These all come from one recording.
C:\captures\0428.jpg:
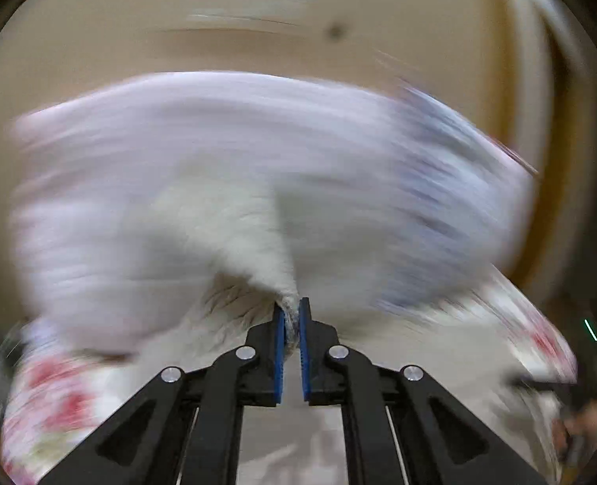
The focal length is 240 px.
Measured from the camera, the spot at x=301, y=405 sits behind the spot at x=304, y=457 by 2 inches.
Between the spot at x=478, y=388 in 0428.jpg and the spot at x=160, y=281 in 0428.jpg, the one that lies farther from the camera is the spot at x=478, y=388 in 0428.jpg.
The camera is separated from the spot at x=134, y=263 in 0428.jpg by 7 inches.
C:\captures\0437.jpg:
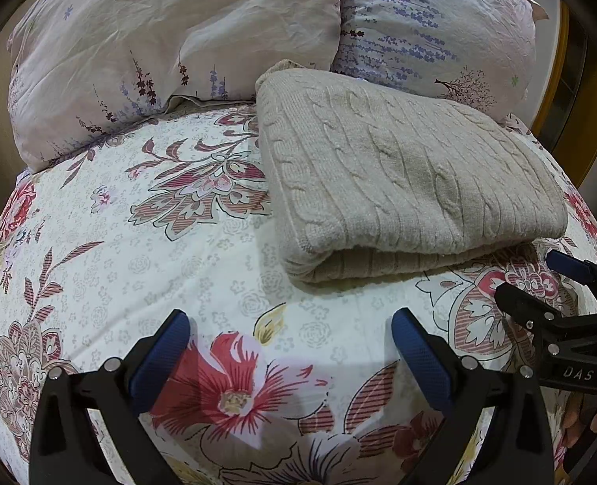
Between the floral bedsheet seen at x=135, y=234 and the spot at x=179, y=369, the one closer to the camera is the spot at x=179, y=369.
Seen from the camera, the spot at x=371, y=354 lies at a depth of 4 inches.
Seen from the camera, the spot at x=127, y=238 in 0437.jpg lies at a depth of 5 inches.
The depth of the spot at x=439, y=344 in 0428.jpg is 13 inches.
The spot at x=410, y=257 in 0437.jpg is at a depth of 5 inches.
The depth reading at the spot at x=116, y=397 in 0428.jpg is 7 inches.
